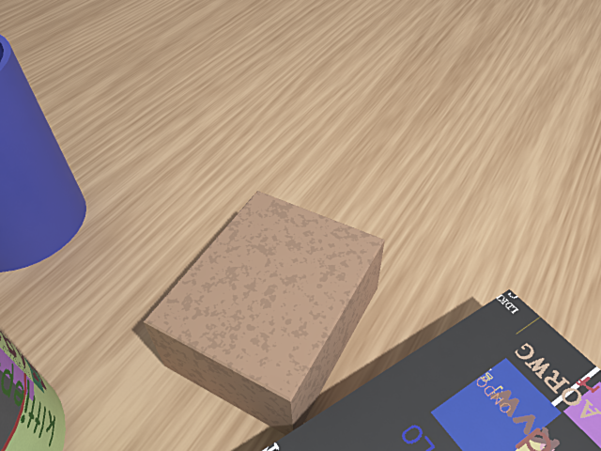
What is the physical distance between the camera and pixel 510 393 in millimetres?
186

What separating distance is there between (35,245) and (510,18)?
410 mm

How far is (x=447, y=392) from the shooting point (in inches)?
7.37

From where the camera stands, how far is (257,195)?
0.785ft

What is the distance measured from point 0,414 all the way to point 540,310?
0.735 feet

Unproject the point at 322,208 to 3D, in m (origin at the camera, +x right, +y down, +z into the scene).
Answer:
(0.013, -0.010, 0.287)

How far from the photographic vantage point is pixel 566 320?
234 mm

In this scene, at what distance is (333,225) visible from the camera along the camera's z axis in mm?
226

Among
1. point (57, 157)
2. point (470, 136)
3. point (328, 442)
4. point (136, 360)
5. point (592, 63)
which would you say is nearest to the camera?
point (328, 442)

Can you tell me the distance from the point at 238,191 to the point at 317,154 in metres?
0.058

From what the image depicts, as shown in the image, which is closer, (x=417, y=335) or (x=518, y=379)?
(x=518, y=379)

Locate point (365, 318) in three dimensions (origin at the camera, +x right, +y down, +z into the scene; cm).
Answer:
(3.1, 4.4, 23.8)

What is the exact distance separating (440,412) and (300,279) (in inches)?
2.86

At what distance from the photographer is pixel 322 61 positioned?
39.4 centimetres

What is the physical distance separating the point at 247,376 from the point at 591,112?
0.301 meters

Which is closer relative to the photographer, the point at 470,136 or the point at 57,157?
the point at 57,157

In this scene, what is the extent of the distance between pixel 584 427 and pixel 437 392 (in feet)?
0.168

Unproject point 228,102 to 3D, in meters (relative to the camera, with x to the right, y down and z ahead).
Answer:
(-0.052, -0.088, 0.359)

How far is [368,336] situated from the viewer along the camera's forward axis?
231 millimetres

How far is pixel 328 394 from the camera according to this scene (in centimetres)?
21.3

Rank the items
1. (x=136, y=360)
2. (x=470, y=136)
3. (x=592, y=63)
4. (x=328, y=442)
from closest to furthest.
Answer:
(x=328, y=442), (x=136, y=360), (x=470, y=136), (x=592, y=63)

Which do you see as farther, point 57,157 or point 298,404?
point 57,157

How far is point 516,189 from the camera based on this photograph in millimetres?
293
